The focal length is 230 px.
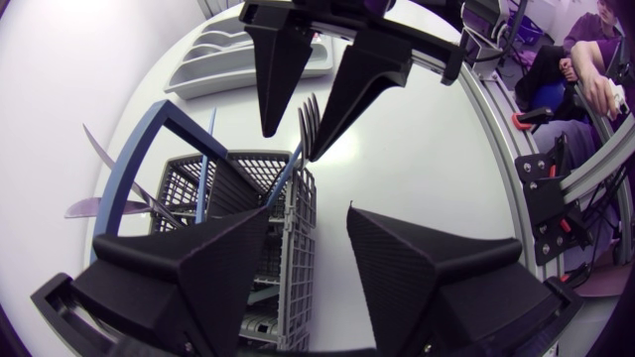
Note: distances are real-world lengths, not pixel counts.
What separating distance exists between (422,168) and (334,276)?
18.5 centimetres

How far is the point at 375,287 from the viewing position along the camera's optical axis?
0.069m

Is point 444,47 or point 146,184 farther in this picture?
point 146,184

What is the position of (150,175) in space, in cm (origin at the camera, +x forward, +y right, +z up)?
(36.8, -31.4, -2.7)

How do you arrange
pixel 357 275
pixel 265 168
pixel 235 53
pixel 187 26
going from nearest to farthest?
1. pixel 265 168
2. pixel 357 275
3. pixel 235 53
4. pixel 187 26

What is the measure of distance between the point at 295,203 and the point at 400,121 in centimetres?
23.5

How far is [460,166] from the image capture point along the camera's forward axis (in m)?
0.274

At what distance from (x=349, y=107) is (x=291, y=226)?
0.320 ft

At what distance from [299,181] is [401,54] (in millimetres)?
130

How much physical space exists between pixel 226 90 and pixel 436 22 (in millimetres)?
564

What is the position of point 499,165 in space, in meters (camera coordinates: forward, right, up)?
(0.254, 0.296, -0.005)

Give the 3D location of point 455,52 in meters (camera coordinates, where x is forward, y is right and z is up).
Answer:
(0.089, 0.077, 0.057)

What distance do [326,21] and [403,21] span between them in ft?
1.625

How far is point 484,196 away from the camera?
0.246 m

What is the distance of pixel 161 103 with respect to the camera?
0.122m

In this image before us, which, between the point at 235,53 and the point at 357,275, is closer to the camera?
the point at 357,275

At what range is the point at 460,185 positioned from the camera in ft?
0.857

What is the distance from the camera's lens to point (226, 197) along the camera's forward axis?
20.8 centimetres

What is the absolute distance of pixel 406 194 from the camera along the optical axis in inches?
10.73

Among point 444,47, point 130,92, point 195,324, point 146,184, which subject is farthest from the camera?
point 130,92

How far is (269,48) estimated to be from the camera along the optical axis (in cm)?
12.9

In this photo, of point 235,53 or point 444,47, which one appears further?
point 235,53

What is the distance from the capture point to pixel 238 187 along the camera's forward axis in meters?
0.228
